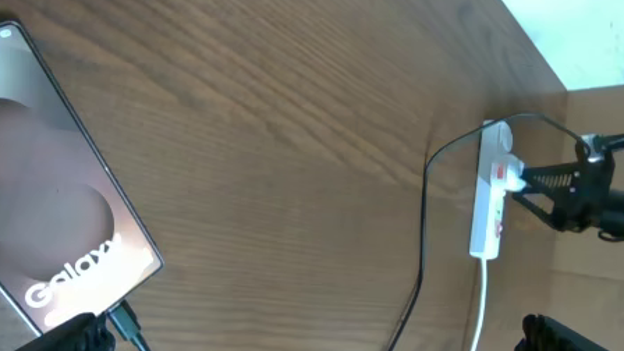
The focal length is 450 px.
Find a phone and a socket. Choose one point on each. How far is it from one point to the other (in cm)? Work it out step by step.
Phone: at (10, 180), depth: about 22.9 cm
Socket: at (489, 194), depth: about 65.2 cm
Gap across the image: about 39.8 cm
Depth gap = 65.2 - 22.9 = 42.3 cm
Total distance = sqrt(gap across the image^2 + depth gap^2) = sqrt(39.8^2 + 42.3^2) = 58.1 cm
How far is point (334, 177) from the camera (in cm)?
43.0
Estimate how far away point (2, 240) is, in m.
0.228
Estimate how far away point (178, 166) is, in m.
0.309
